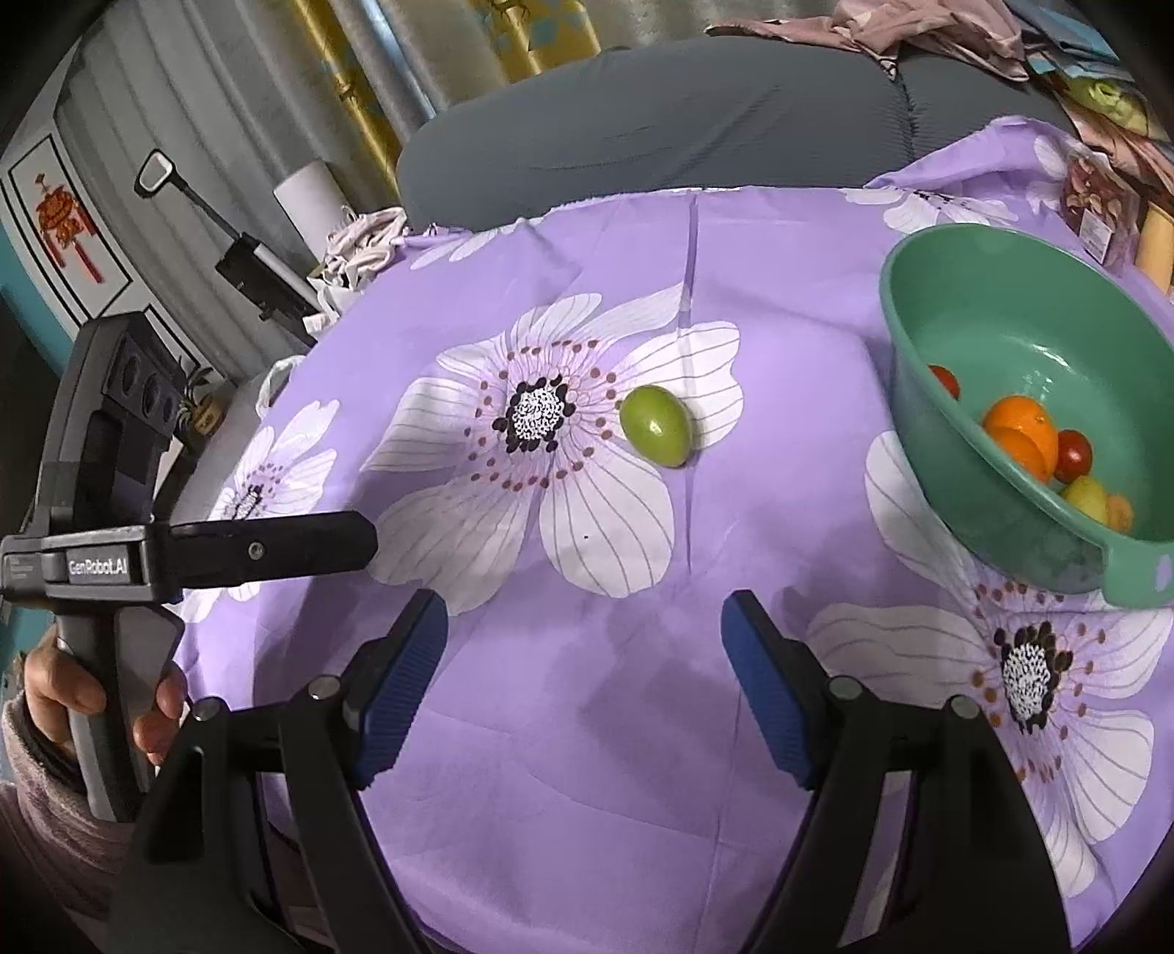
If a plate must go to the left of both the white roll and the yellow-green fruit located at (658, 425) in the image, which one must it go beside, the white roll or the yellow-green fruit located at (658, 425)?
The white roll.
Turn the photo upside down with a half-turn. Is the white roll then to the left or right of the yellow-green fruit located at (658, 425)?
Right.
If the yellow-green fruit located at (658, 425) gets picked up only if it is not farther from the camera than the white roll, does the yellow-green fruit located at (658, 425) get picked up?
Yes.
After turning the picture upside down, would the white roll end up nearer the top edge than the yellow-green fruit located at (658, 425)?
No.
